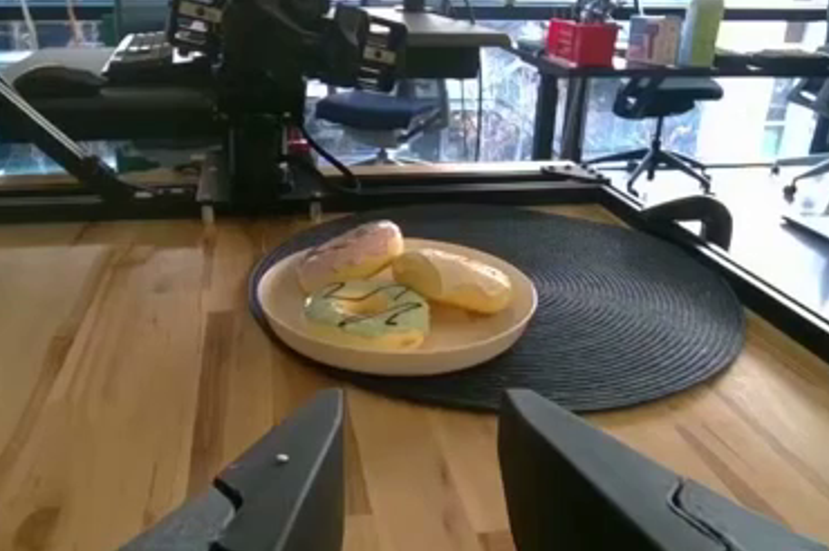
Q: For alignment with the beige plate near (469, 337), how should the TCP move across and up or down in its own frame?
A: 56 millimetres right, then 137 millimetres down.
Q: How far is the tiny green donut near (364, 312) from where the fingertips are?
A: 358 millimetres.
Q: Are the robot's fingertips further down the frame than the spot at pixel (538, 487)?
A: No.
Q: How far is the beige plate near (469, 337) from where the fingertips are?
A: 366 millimetres.
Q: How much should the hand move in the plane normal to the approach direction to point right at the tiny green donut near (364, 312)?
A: 13 millimetres left, then 120 millimetres down.
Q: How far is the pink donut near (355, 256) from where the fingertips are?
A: 398 millimetres.
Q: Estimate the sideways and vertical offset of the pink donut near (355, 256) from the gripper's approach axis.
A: 19 millimetres left, then 98 millimetres down.
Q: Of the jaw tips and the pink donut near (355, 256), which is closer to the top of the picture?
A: The pink donut near (355, 256).
